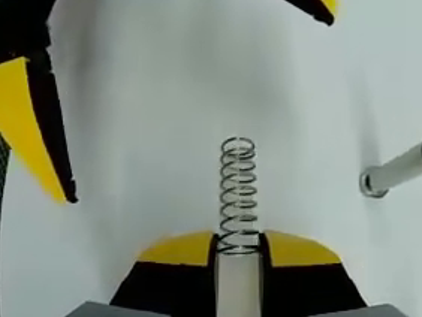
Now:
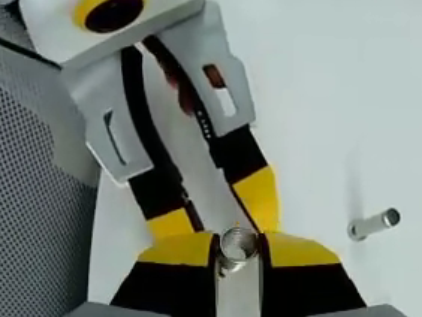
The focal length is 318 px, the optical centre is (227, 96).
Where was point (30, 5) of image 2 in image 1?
moved
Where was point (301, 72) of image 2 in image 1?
out of view
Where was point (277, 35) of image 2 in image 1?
out of view
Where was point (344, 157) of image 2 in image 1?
[350, 80]
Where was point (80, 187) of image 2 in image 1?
hidden
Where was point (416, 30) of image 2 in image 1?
out of view
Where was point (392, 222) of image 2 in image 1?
out of view
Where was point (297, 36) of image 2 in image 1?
out of view
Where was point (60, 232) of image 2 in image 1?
out of view
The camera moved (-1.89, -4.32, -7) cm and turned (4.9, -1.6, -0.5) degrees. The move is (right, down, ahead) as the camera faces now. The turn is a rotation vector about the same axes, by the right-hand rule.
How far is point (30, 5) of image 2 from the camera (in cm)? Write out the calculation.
Same point in image 1: it moved, so can't triangulate
Depth: about 8.4 cm
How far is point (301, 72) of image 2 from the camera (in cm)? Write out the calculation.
Same point in image 1: out of view, so can't triangulate
Depth: about 28.6 cm
